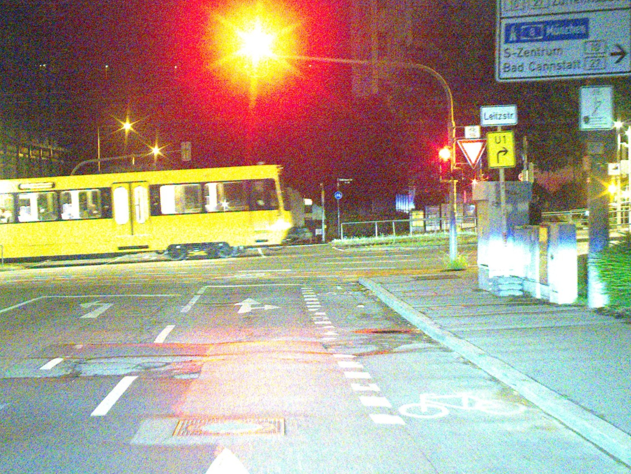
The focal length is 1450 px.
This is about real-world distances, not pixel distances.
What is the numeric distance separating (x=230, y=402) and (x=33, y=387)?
2219 millimetres

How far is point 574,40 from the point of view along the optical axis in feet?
65.2

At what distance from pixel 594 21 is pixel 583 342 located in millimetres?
5825

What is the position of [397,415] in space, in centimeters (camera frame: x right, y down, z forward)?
(65, 139, 1143)

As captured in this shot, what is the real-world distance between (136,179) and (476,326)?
38460mm

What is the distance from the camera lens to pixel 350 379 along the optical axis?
13.8m

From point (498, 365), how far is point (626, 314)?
5255mm

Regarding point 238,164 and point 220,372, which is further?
point 238,164

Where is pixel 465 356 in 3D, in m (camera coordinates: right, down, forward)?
(1.62, 1.27, 15.63)

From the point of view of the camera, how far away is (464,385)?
13021mm

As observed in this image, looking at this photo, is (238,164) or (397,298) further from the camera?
(238,164)

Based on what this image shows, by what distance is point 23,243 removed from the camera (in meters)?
55.8

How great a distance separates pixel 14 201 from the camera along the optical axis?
183 ft

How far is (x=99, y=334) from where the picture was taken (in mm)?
19543

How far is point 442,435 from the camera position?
10432 millimetres

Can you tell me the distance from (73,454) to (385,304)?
15646mm

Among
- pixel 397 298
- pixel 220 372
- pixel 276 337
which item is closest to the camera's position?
pixel 220 372

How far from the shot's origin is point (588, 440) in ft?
32.8

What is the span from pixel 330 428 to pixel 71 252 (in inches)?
1813

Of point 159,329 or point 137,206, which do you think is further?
point 137,206

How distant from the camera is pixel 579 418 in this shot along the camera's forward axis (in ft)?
34.2

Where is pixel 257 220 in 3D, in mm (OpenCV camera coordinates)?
(-2213, -632, 54969)

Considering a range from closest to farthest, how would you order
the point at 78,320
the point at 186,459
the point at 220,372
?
the point at 186,459, the point at 220,372, the point at 78,320
